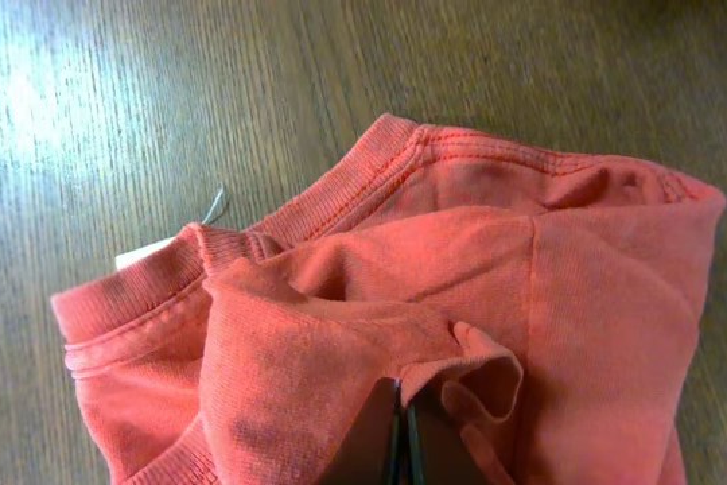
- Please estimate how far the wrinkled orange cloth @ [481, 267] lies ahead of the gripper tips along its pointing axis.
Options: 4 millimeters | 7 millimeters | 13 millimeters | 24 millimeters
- 24 millimeters
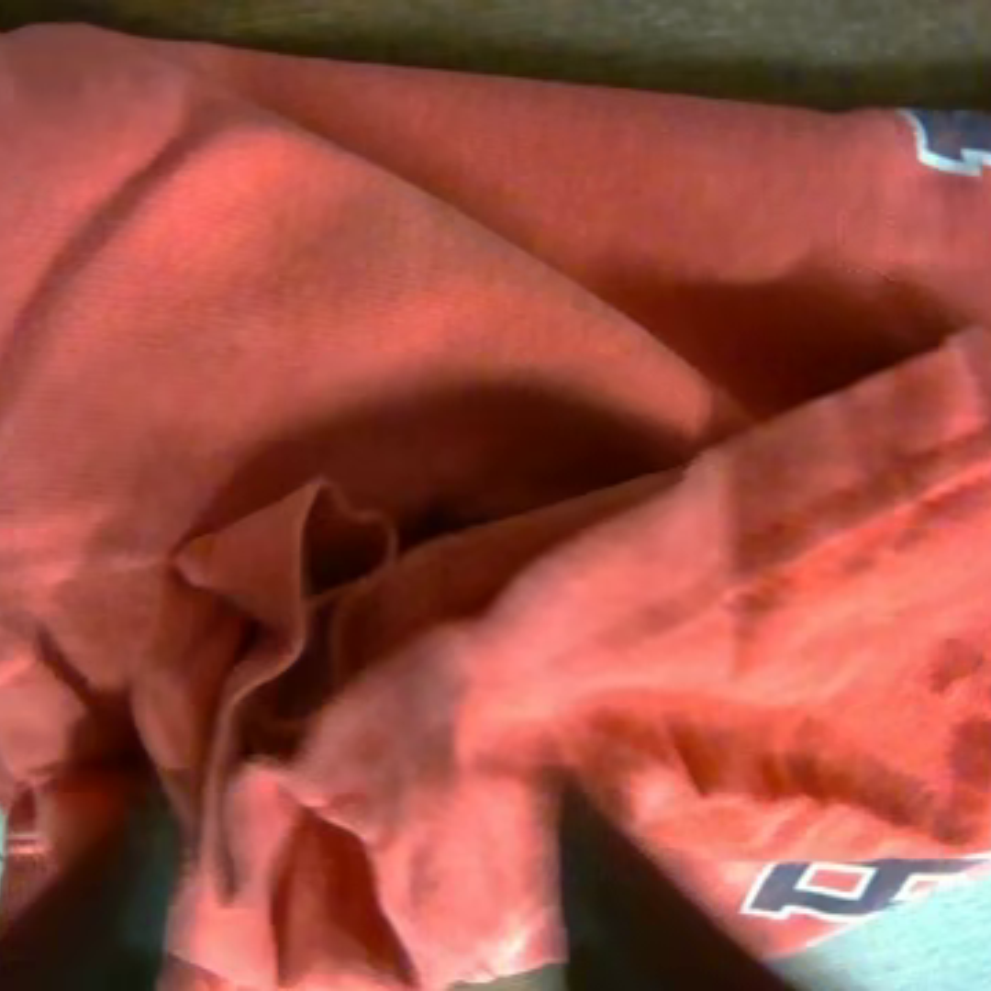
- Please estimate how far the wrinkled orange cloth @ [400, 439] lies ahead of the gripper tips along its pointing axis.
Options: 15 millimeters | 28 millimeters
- 28 millimeters
